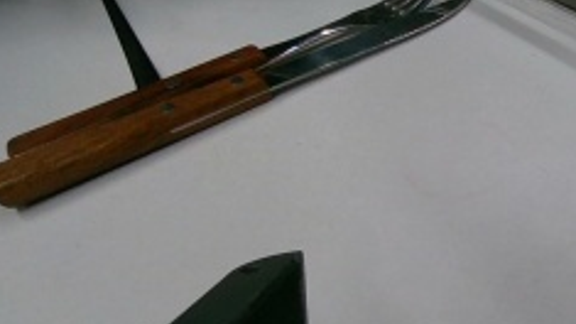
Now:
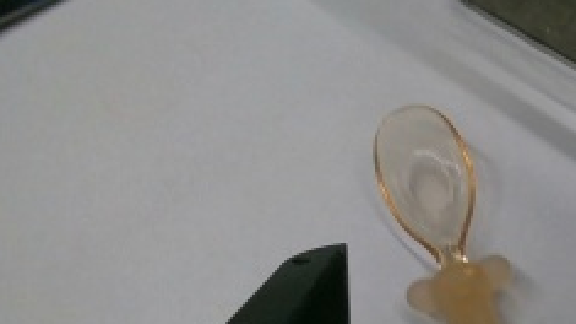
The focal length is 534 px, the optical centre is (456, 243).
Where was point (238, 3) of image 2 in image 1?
[535, 89]
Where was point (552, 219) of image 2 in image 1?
out of view
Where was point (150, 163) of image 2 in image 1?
[478, 252]
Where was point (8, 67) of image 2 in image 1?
[292, 130]
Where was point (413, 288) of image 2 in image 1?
out of view
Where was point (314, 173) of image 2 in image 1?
out of view
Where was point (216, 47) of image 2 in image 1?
[523, 132]
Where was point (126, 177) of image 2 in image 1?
[452, 266]
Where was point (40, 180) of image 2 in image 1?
[349, 256]
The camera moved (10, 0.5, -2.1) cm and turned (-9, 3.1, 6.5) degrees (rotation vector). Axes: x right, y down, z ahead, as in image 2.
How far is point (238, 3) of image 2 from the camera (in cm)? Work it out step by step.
Same point in image 1: (535, 89)
Lens distortion: small
Corrected for the turn = (535, 89) rotated by (9, -3.1, -6.5) degrees = (486, -13)
Disparity in x = 486 - 238 = 248 px
Pixels from centre = 486 - 456 = 30 px
Depth = (focal length * move right - pixels from centre * move ahead) / disparity = (534 * 10 - 30 * (-2.1)) / 248 = (5340 - (-63)) / 248 = 5403 / 248 = 21.8 cm
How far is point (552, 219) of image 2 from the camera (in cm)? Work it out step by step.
Same point in image 1: out of view, so can't triangulate
Depth by eye: about 15.2 cm
